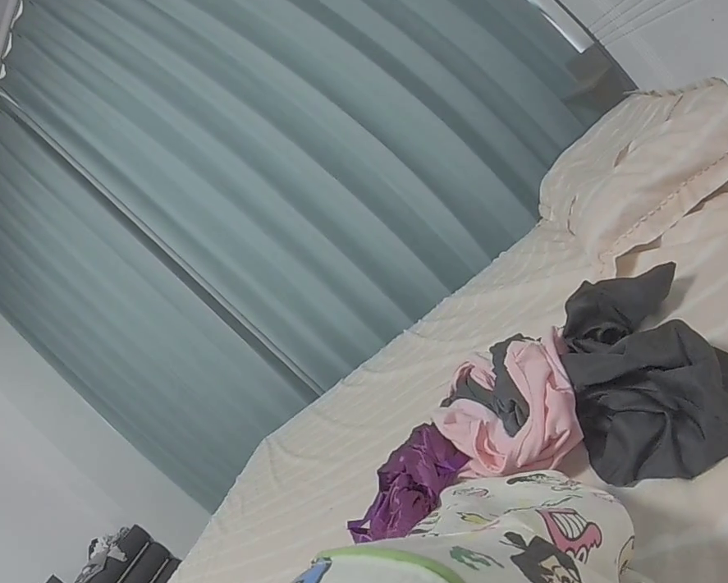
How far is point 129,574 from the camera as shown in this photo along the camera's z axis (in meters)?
2.041

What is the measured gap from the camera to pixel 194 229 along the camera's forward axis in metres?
1.883

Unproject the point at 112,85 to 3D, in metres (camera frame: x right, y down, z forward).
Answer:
(-1.095, -1.009, 1.709)

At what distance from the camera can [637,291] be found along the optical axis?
52.2 centimetres

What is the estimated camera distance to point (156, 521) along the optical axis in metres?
2.410

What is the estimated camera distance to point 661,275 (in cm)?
52.2

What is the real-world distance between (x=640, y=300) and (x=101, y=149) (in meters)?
2.199

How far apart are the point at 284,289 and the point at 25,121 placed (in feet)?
5.807

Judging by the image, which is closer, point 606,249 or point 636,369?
point 636,369

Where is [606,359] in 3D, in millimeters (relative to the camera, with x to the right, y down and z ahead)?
(242, 57, 402)

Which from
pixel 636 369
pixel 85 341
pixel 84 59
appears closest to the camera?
pixel 636 369

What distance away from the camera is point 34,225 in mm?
2124

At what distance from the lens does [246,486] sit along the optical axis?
4.665 feet

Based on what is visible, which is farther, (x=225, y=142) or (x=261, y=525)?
(x=225, y=142)

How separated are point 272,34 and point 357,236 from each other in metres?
0.835

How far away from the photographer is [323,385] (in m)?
2.016

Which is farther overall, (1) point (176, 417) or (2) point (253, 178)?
(1) point (176, 417)

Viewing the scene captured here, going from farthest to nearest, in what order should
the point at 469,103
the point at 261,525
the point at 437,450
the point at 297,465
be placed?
the point at 469,103 > the point at 297,465 > the point at 261,525 > the point at 437,450

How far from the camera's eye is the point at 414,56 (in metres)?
1.452

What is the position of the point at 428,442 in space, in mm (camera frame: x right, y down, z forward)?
(86, 187, 522)

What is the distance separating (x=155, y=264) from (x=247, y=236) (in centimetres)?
56.7

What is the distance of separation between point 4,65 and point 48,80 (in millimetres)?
423

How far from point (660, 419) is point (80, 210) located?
249.2cm
